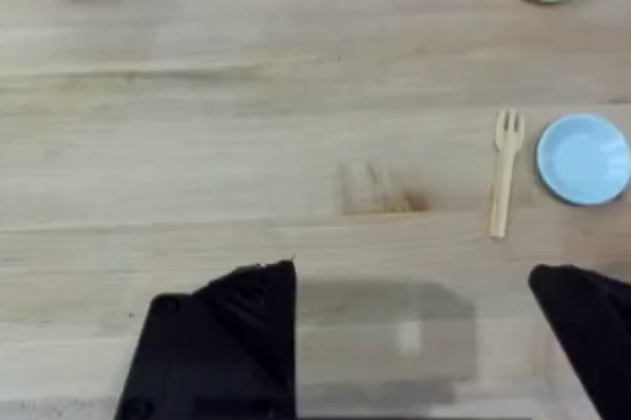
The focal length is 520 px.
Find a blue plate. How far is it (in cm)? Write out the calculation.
Pixel: (582, 148)
Edges: (585, 115), (585, 204)
Size in pixels = 204 − 115 = 89 px
True size ≈ 7.7 cm
Depth = focal length × true size ÷ size in pixels = 520 × 7.7 ÷ 89 = 45.0 cm
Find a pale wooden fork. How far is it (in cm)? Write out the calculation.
Pixel: (509, 122)
Edges: (503, 237), (511, 111)
Size in pixels = √((511 − 503)² + (237 − 111)²) = 126 px
True size ≈ 11.1 cm
Depth = focal length × true size ÷ size in pixels = 520 × 11.1 ÷ 126 = 45.8 cm
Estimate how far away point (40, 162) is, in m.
0.44
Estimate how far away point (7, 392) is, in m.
0.41
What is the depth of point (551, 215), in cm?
43.8
